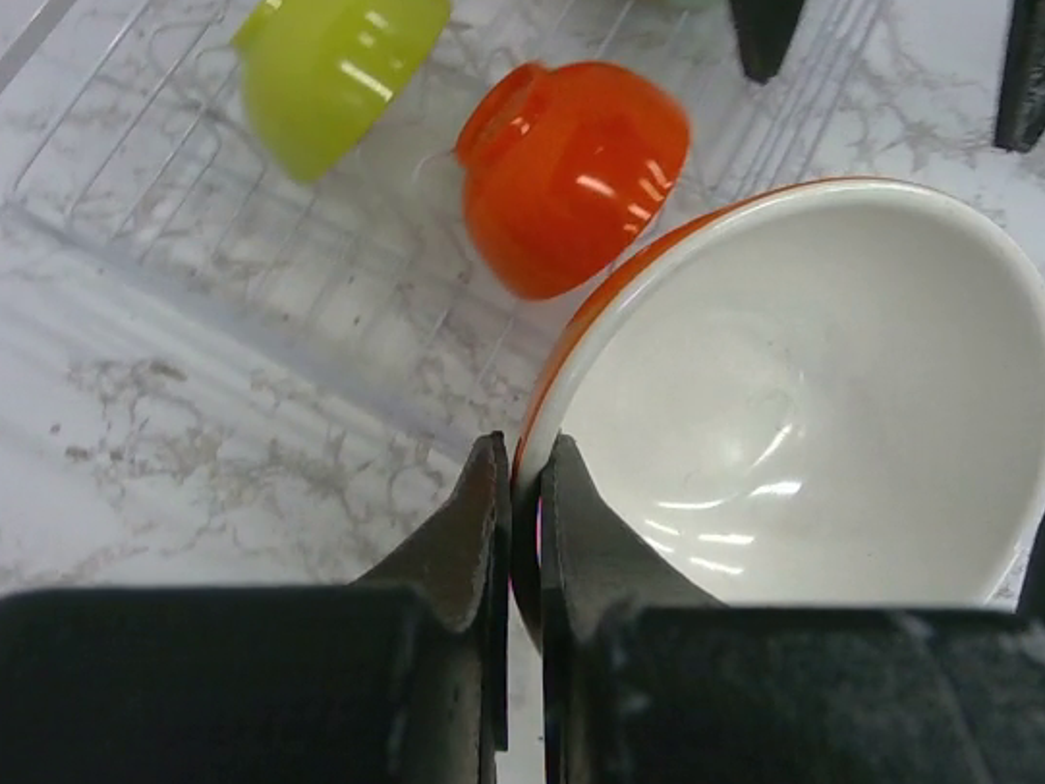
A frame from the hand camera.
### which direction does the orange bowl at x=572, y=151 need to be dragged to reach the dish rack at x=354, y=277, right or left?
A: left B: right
A: left

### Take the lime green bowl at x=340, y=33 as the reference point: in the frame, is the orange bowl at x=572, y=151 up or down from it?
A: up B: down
B: down

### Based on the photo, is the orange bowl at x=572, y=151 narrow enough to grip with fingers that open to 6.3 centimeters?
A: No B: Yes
A: No

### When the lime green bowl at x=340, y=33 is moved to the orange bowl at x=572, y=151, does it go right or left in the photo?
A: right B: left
A: right

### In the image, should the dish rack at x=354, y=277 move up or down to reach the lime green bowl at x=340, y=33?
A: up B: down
A: up

